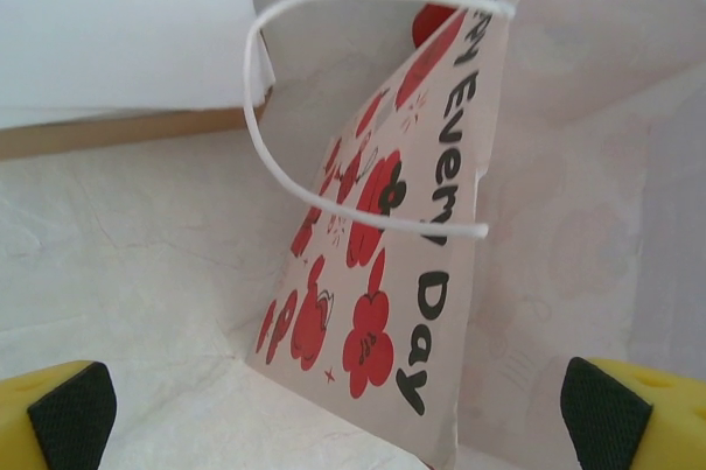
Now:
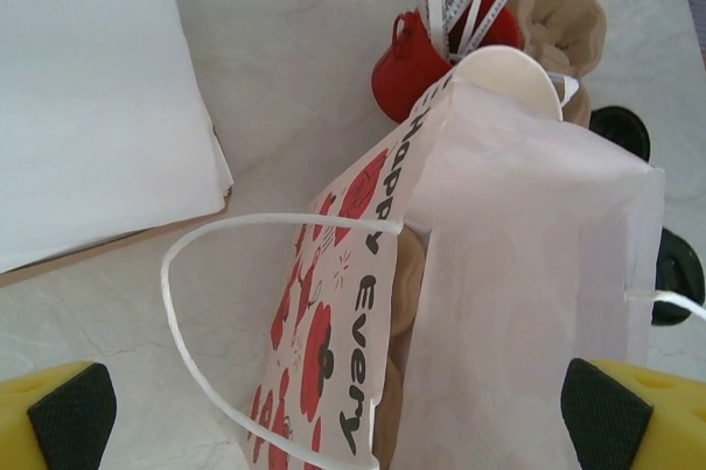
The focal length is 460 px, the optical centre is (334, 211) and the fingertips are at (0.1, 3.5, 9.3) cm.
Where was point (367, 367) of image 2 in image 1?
[463, 156]
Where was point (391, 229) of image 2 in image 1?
[503, 10]
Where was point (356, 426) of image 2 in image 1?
[447, 216]
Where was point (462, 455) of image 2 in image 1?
[493, 370]
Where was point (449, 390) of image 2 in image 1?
[480, 312]
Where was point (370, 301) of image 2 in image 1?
[470, 93]
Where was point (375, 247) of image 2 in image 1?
[472, 55]
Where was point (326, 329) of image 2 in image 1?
[392, 171]
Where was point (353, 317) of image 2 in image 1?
[440, 127]
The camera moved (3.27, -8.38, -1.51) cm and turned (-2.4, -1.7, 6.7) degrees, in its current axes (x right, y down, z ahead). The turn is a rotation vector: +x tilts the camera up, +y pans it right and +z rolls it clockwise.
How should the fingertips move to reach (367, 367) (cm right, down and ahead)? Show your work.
Match in image 1: (463, 156)
Lens distortion: small
Without the rotation = (463, 156) rotated by (2.4, 1.7, -6.7) degrees = (470, 120)
Parallax in y = 120 - 367 = -247 px
Pixels from centre = 120 - 211 = -91 px
Depth = (focal length * move down - pixels from centre * move ahead) / parallax = (460 * (-8.38) - (-91) * (-1.51)) / (-247) = (-3854.8 - 137.41) / (-247) = -3992.21 / (-247) = 16.2 cm
Right of the camera = (x - centre x) * depth / focal length = (367 - 334) * 16.2 / 460 = 1.2 cm
Down from the camera = (y - centre y) * depth / focal length = (367 - 211) * 16.2 / 460 = 5.5 cm
Offset = (right, down, depth) - fingertips = (1.2, 5.5, 16.2) - (0.1, 3.5, 9.3) = (1.1, 2.0, 6.9) cm
If I closed now, would that point be between the fingertips? no
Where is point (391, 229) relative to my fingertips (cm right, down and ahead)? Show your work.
Match in image 1: (503, 10)
Lens distortion: small
Without the rotation = (503, 10) rotated by (2.4, 1.7, -6.7) degrees = (496, -36)
Parallax in y = -36 - 229 = -265 px
Pixels from centre = -36 - 211 = -247 px
Depth = (focal length * move down - pixels from centre * move ahead) / parallax = (460 * (-8.38) - (-247) * (-1.51)) / (-265) = (-3854.8 - 372.97) / (-265) = -4227.77 / (-265) = 16.0 cm
Right of the camera = (x - centre x) * depth / focal length = (391 - 334) * 16.0 / 460 = 2.0 cm
Down from the camera = (y - centre y) * depth / focal length = (229 - 211) * 16.0 / 460 = 0.6 cm
Offset = (right, down, depth) - fingertips = (2.0, 0.6, 16.0) - (0.1, 3.5, 9.3) = (1.9, -2.9, 6.7) cm
If I closed now, would that point be between the fingertips? no
